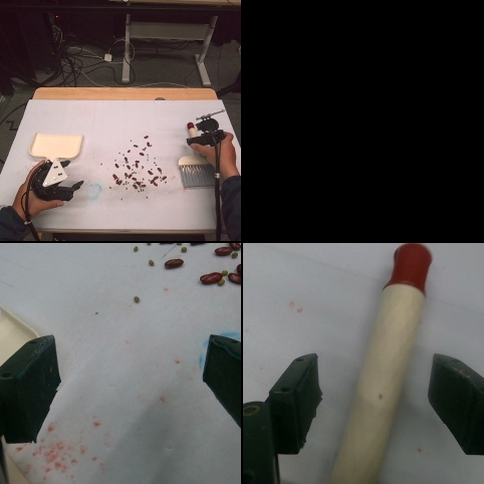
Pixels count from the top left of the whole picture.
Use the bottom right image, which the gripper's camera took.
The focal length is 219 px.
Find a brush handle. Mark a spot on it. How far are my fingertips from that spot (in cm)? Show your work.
Where the fingertips would meet: at (374, 376), depth ~ 11.2 cm
Brush handle: at (386, 367), depth ~ 10.9 cm
Forward = object depth - fingertip depth = 10.9 - 11.2 = -0.3 cm
Right of the fingertips ~ 0.6 cm
Down from the fingertips ~ -0.4 cm
Distance = sqrt(forward**2 + right**2 + down**2) = sqrt((-0.3)**2 + 0.6**2 + (-0.4)**2) = 0.8 cm
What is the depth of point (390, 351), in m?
0.111
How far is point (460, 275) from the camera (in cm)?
14.7
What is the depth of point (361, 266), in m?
0.145
